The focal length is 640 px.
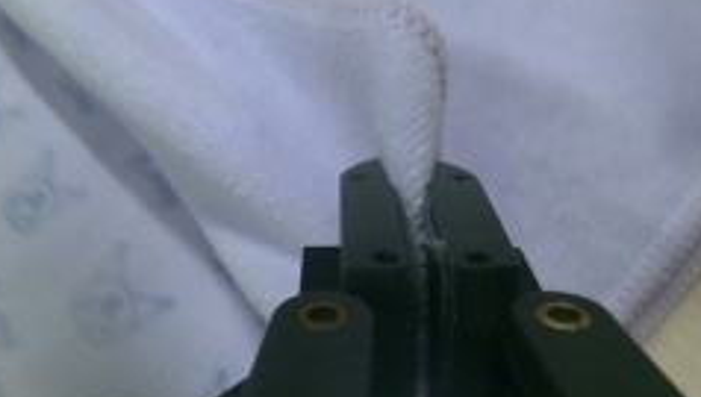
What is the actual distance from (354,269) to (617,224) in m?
0.075

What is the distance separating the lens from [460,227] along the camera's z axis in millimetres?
86

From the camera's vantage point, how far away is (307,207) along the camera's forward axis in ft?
0.411

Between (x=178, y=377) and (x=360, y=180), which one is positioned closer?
(x=360, y=180)

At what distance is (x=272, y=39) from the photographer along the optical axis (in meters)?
0.152

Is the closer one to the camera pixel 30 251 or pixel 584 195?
pixel 584 195

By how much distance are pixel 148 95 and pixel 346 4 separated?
0.054 meters

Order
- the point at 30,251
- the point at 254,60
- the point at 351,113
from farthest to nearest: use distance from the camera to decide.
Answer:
the point at 30,251
the point at 254,60
the point at 351,113

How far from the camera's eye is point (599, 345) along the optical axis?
0.065m

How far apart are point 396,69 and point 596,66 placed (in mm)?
67

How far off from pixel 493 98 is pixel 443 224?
0.285 ft

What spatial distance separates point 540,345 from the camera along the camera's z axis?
65 mm

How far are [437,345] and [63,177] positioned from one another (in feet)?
0.485

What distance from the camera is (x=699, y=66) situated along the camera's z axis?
0.137 meters

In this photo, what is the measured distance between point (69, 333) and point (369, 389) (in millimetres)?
132

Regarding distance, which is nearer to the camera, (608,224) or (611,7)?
(608,224)

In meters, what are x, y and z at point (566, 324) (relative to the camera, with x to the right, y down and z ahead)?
(0.023, 0.013, 0.069)

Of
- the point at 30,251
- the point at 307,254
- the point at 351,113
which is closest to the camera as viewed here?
the point at 307,254

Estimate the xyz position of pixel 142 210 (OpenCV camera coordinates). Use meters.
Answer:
(-0.057, 0.003, 0.176)

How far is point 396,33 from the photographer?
11.8 centimetres

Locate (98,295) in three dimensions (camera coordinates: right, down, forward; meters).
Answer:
(-0.066, 0.026, 0.169)

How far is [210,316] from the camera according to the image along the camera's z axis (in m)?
0.155

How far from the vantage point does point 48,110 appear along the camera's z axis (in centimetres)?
20.5
